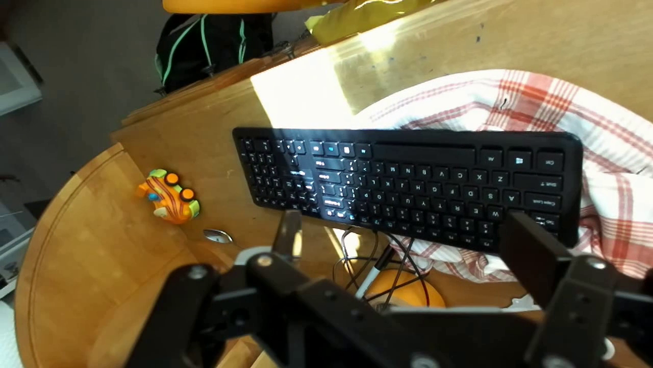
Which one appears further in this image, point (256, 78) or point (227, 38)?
point (227, 38)

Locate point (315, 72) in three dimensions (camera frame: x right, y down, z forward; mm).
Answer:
(-17, -135, 447)

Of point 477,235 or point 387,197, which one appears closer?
point 477,235

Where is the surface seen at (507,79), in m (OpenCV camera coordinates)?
(0.156, -0.093, 0.328)

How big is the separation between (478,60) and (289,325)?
32.6 centimetres

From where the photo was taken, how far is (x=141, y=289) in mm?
829

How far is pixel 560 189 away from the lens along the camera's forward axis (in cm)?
31.8

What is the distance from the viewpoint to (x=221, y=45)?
1.121 metres

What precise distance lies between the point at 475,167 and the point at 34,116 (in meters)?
3.627

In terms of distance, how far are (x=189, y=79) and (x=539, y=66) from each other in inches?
41.12

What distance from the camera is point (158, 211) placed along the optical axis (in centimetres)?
75.4

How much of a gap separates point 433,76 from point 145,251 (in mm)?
744

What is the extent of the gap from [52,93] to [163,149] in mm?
2501

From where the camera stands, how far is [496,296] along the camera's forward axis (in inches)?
19.84

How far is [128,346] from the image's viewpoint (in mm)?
786

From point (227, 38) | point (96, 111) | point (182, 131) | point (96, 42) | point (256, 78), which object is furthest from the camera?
point (96, 111)

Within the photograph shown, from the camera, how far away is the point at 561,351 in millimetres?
71

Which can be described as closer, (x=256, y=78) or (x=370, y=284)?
(x=256, y=78)

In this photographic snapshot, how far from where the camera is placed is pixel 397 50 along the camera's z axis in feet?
1.246

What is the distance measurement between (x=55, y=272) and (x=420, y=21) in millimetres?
773

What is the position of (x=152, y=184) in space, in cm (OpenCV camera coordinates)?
(-35.2, -0.1, 74.3)

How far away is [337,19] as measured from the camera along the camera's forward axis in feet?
2.293

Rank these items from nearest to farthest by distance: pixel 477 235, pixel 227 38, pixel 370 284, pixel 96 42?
pixel 477 235 → pixel 370 284 → pixel 227 38 → pixel 96 42
